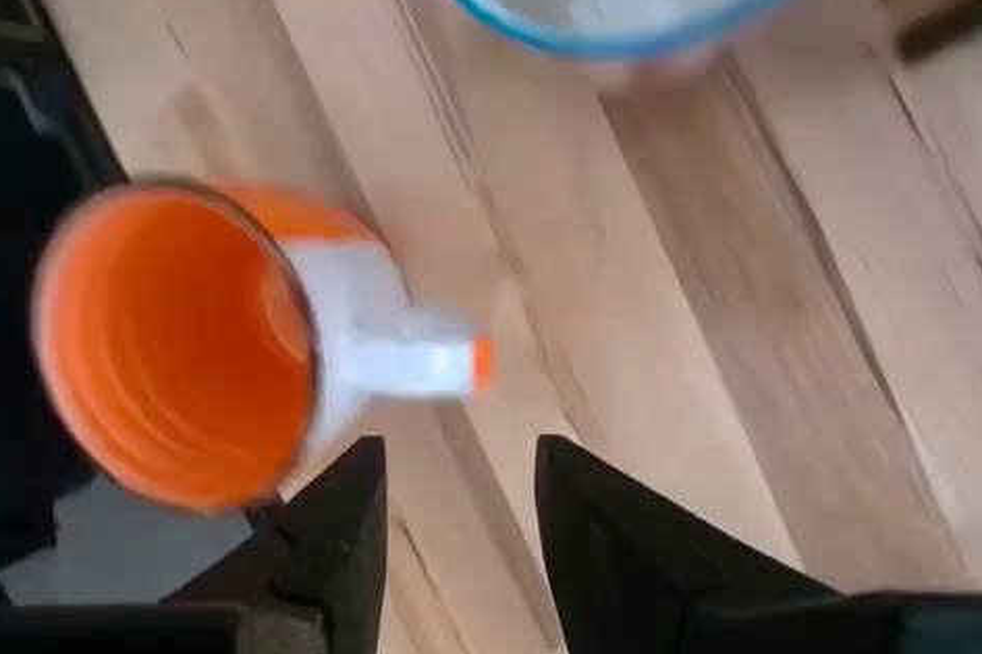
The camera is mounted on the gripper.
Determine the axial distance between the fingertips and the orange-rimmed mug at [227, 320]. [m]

0.129 m

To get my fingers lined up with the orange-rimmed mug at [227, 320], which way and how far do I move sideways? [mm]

left 71 mm

